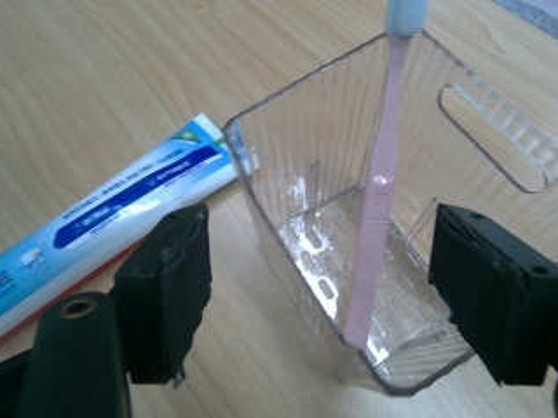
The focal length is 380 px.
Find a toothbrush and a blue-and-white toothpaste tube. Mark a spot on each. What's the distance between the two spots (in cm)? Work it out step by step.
Toothbrush: pixel (377, 215), depth ≈ 16.2 cm
Blue-and-white toothpaste tube: pixel (6, 291), depth ≈ 19.0 cm
Offset across the image ≈ 18.5 cm
Depth offset = 19.0 - 16.2 = 2.8 cm
Straight-line distance = sqrt(offset across the image^2 + depth offset^2) = sqrt(18.5^2 + 2.8^2) = 18.7 cm
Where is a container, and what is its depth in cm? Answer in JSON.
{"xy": [483, 164], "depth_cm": 15.1}
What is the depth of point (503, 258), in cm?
7.5
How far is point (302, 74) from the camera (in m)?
0.297
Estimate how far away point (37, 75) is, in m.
0.303
